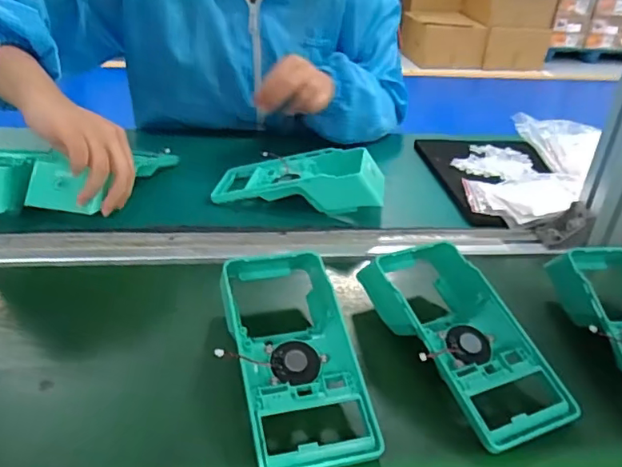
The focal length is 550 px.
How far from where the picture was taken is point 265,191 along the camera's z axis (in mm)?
596

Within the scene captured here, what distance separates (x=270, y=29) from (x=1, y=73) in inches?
13.07

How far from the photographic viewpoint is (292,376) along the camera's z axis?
383mm

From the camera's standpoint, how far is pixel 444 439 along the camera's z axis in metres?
0.367

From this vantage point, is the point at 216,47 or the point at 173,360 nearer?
the point at 173,360

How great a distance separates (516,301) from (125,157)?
39.6 centimetres

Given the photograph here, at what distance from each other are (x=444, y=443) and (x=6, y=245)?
1.415ft

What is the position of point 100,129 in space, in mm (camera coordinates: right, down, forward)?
(-196, -96, 507)

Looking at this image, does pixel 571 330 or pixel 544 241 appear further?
pixel 544 241

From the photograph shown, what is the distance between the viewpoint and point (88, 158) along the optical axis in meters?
0.497

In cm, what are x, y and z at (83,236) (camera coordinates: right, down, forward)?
(-22.7, 0.3, 54.6)

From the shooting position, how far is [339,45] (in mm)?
772

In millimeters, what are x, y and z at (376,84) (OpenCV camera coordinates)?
(90, -207, 757)

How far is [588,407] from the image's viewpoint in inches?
15.51

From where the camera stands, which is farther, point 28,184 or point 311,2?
point 311,2

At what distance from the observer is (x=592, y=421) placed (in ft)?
1.260

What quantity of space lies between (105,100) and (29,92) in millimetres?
353

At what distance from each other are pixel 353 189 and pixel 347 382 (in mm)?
259

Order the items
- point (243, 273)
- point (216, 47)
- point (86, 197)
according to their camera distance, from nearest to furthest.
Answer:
point (243, 273) → point (86, 197) → point (216, 47)

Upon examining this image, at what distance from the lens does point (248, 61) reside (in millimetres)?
734

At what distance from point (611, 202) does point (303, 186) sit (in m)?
0.314

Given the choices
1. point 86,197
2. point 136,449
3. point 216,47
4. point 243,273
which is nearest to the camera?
point 136,449

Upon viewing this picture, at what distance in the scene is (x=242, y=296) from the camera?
1.526 ft
